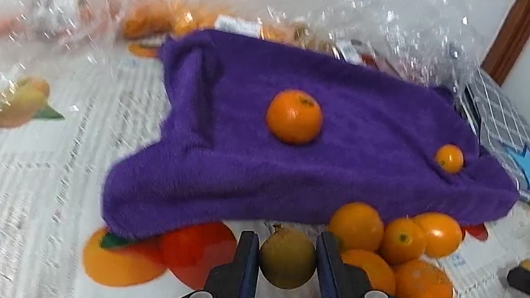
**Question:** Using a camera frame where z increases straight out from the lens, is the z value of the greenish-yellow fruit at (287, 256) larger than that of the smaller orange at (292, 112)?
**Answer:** no

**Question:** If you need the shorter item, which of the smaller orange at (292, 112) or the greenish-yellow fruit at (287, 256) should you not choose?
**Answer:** the smaller orange

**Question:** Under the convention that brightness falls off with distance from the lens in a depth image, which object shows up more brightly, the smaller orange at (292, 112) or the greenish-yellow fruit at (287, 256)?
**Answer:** the greenish-yellow fruit

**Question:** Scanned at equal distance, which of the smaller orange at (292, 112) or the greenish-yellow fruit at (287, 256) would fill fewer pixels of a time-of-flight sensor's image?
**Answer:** the greenish-yellow fruit

